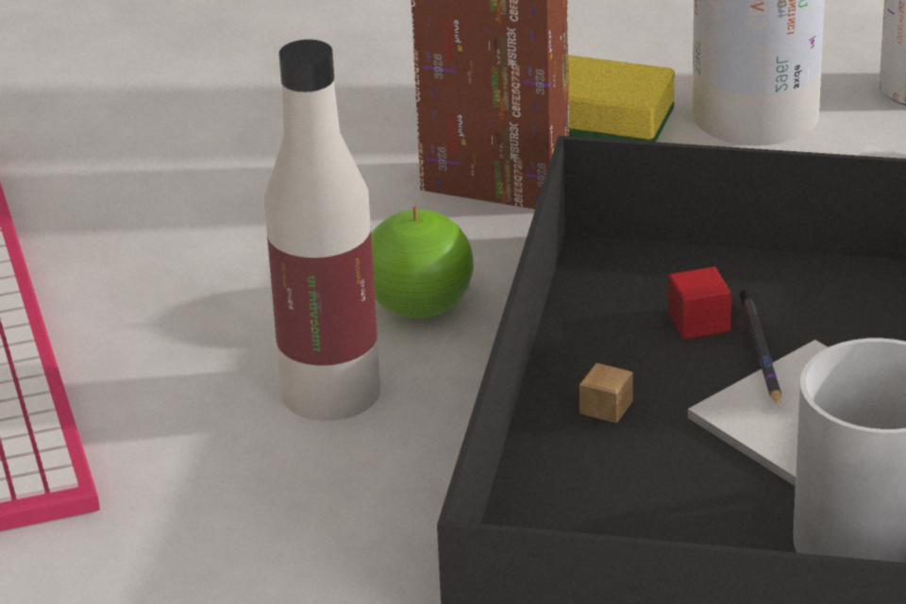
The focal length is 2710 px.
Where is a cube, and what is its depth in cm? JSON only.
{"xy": [606, 393], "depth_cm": 157.4}
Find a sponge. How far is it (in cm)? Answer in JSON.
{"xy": [618, 99], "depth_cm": 184.4}
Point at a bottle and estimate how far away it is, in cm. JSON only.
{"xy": [320, 249], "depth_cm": 153.5}
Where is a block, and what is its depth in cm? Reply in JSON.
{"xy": [699, 303], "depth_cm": 164.0}
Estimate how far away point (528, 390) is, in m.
1.615
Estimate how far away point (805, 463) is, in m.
1.439
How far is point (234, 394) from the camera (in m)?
1.627
